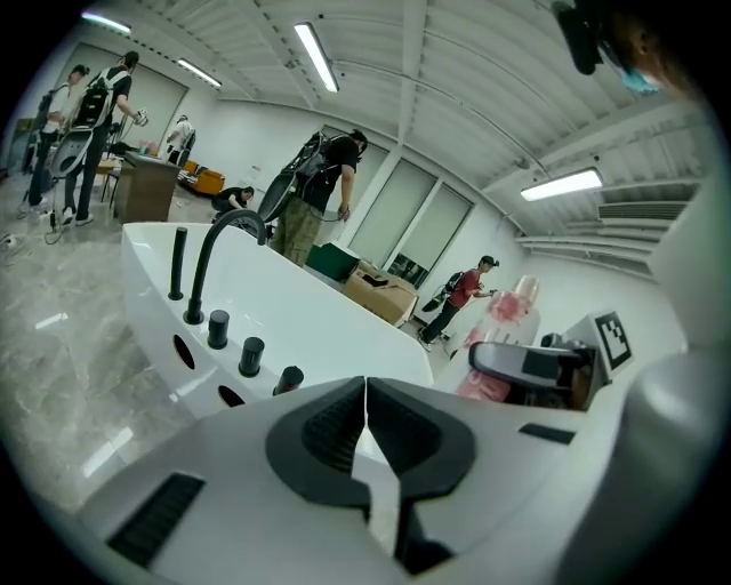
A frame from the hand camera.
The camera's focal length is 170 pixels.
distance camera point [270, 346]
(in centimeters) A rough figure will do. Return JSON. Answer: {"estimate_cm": 94}
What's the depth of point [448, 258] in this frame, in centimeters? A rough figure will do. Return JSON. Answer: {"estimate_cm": 317}
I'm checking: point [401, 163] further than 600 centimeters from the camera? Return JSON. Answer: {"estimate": false}
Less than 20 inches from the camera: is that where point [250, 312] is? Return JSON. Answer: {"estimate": false}
